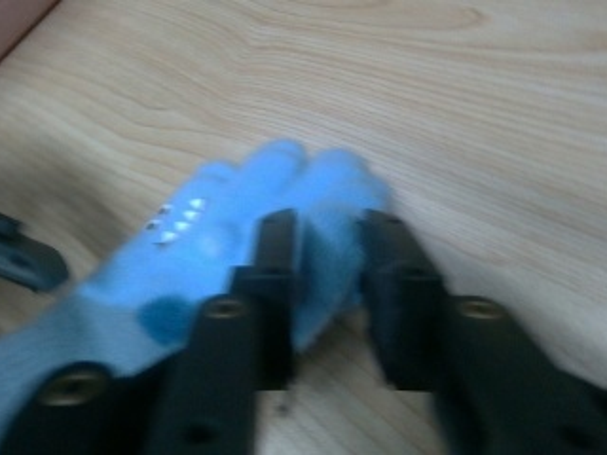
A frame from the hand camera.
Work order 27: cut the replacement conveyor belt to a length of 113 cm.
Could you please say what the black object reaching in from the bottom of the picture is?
A robot gripper
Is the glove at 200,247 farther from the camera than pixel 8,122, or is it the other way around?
Pixel 8,122.
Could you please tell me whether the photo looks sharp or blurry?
The photo looks rather blurry.
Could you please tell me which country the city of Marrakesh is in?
Morocco
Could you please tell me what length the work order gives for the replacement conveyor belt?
The work order gives a length of 113 cm.
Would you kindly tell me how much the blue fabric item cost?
Sorry, I can't tell from the photo.
